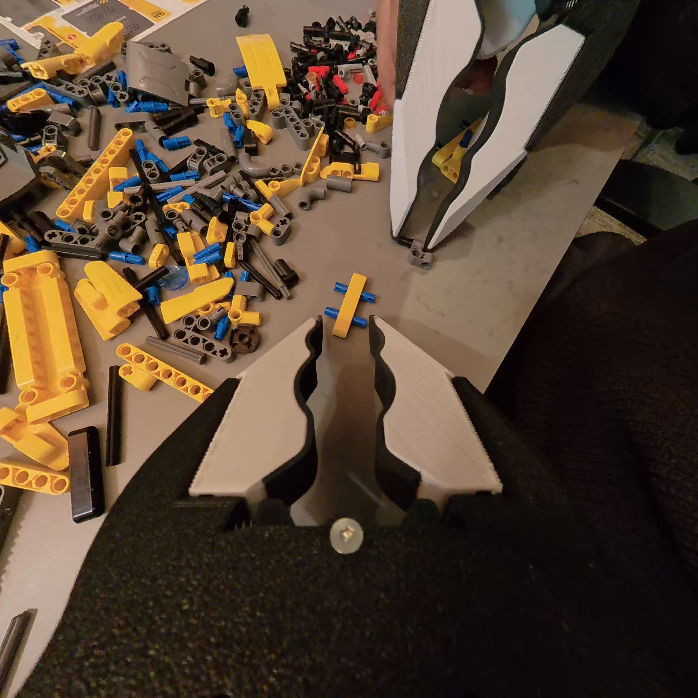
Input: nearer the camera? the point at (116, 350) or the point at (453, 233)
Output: point at (116, 350)
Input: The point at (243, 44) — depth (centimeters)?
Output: 20.4
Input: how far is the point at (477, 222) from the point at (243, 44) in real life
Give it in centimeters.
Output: 20.4
